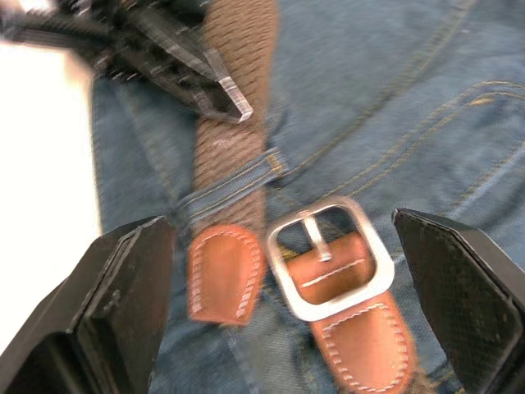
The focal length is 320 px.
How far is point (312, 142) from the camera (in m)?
0.172
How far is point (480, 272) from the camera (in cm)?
6.3
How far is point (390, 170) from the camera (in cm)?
16.5
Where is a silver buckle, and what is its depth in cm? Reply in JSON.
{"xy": [310, 312], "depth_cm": 12.1}
